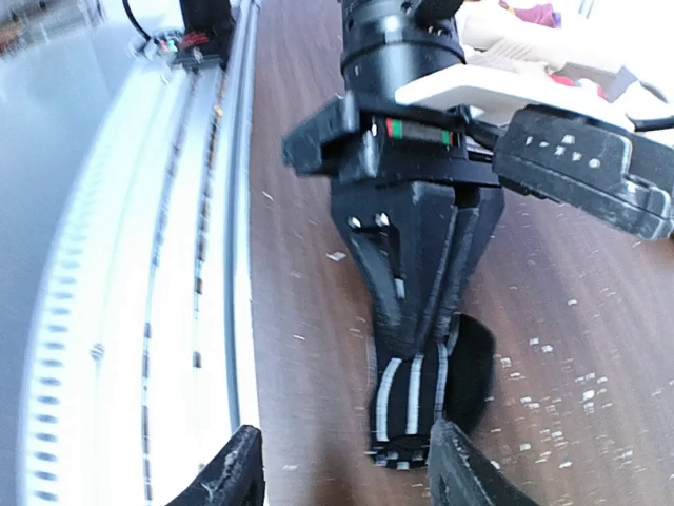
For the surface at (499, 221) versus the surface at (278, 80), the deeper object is the surface at (278, 80).
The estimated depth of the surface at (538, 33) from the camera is 0.380m.
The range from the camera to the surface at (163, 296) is 0.186m.
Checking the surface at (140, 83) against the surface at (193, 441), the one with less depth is the surface at (193, 441).
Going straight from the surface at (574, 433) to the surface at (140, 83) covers 0.470m.
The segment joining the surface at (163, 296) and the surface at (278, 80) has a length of 0.235m.
